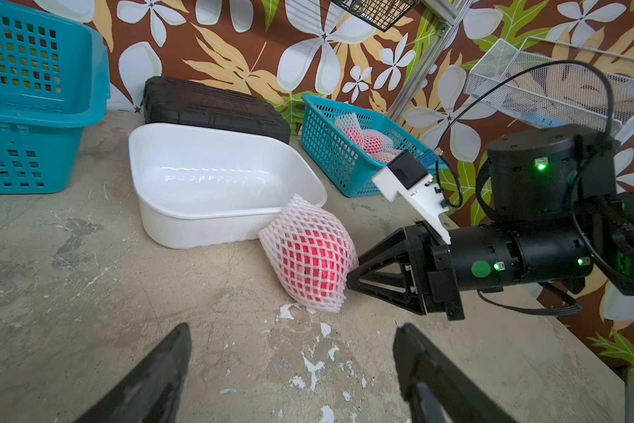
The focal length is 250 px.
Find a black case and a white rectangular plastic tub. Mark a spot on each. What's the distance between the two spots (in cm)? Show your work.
Black case: pixel (178, 100), depth: about 38.7 cm
White rectangular plastic tub: pixel (216, 181), depth: about 38.6 cm
Offset in the image plane: about 13.0 cm
Depth offset = 38.7 - 38.6 = 0.1 cm
Distance = sqrt(offset in the image plane^2 + depth offset^2) = sqrt(13.0^2 + 0.1^2) = 13.0 cm
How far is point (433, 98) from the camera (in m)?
0.76
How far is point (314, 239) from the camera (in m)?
0.27
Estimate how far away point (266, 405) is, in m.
0.21
